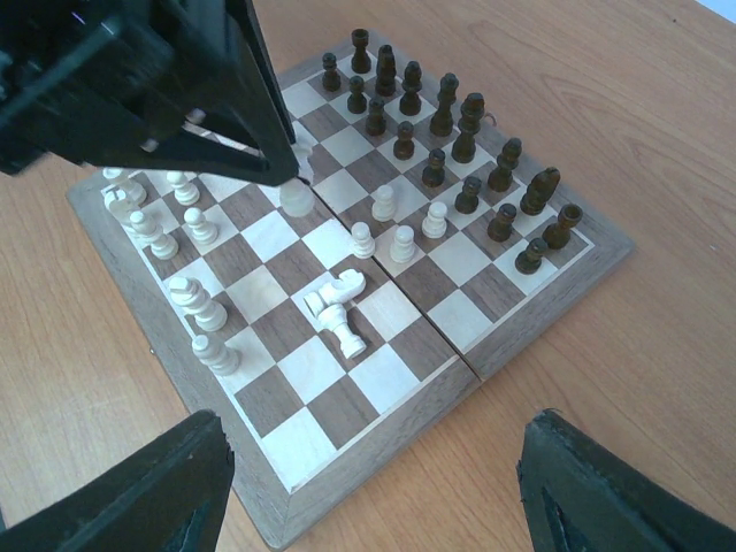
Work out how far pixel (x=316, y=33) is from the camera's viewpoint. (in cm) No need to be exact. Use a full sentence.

From the lens, pixel (x=316, y=33) is about 43 cm away.

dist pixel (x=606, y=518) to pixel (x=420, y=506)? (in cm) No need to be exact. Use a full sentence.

As the crow flies, pixel (x=606, y=518) to pixel (x=420, y=506) is 22 cm.

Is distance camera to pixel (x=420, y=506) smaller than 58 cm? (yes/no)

Yes.

